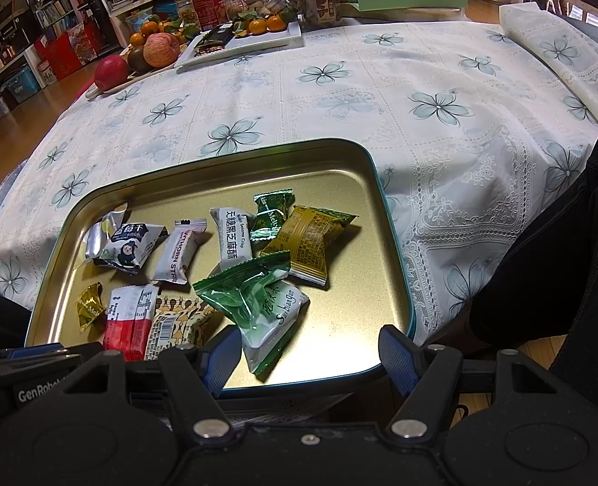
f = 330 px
Going by depth from the camera, is the spot at pixel (x=146, y=59) the nearer one relative to the white floral cloth located at (x=395, y=89)? Yes or no?
no
How far does the camera sit from the gold metal tin tray located at (x=350, y=315)? Round it.
approx. 9 inches
Checking: how far is the spot at pixel (x=274, y=205) from my camera right now? Round it.
approx. 11 inches
What's the 3D distance the spot at pixel (x=493, y=99) to the spot at pixel (x=74, y=294)? Round it.
approx. 20 inches
From the camera's point of view, is the spot at pixel (x=74, y=294) more than 5.9 inches away? Yes or no?
yes
Camera-to-spot at pixel (x=506, y=140) range? Round it.
approx. 11 inches
